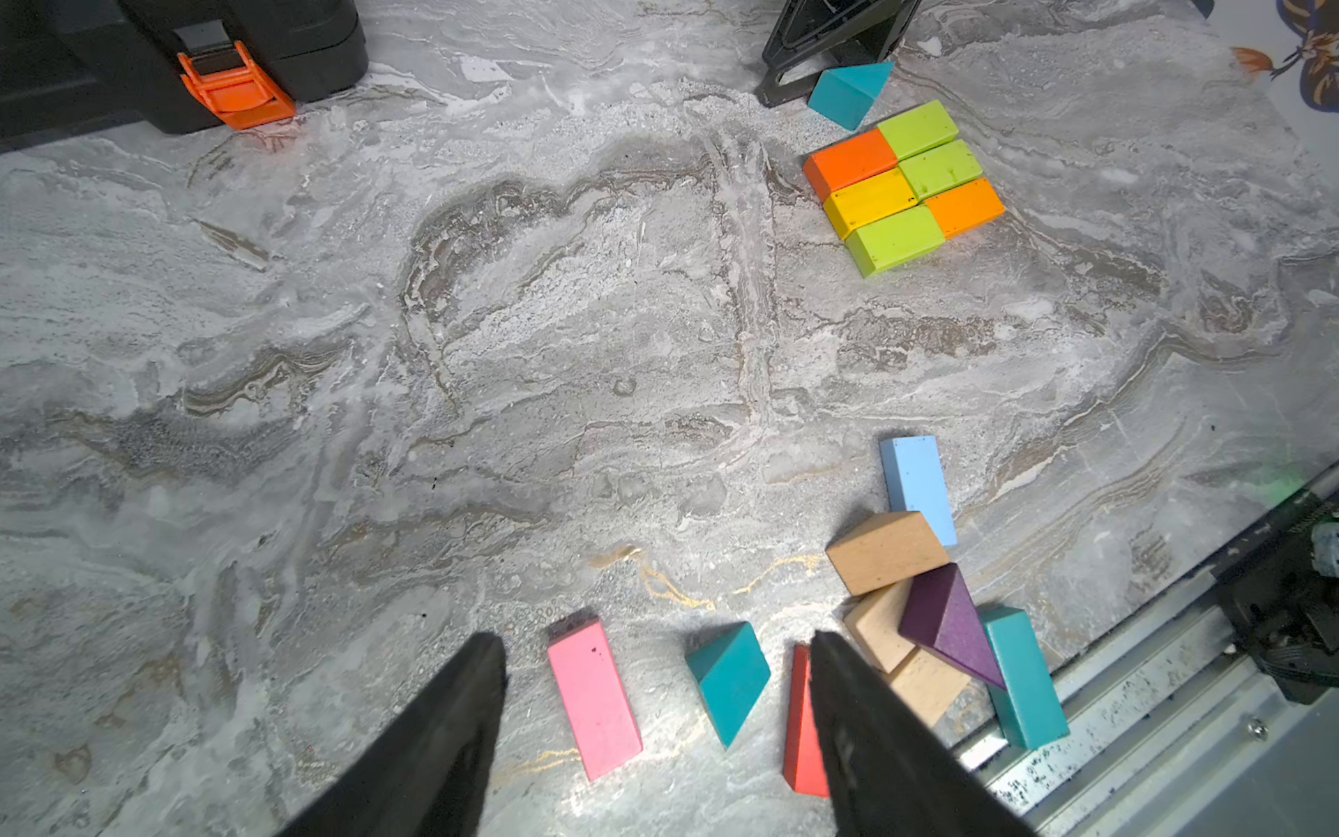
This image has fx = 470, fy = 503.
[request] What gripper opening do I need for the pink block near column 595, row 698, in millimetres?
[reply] 30 mm
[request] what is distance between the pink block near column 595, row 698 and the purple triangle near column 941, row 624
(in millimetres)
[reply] roughly 174 mm
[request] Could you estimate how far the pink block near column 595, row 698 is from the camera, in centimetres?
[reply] Depth: 23.1 cm.
